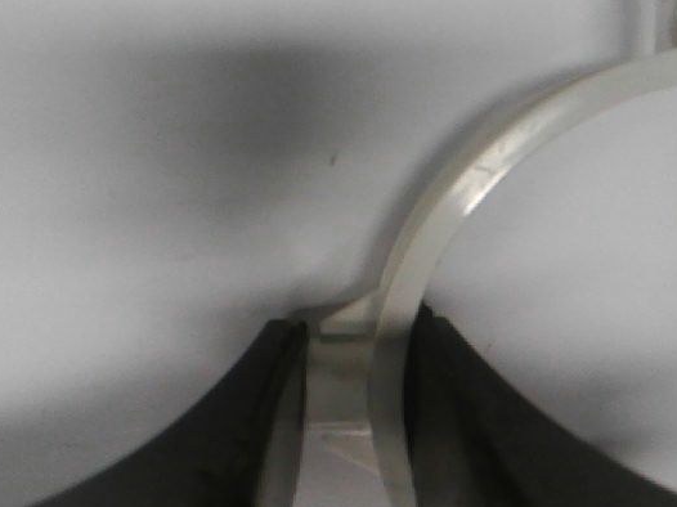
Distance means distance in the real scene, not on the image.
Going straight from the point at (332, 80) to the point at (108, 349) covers 7 cm.
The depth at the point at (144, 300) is 12 cm.
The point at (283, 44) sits 12 cm from the camera.
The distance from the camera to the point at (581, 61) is 13 cm.
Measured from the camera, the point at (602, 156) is 14 cm away.
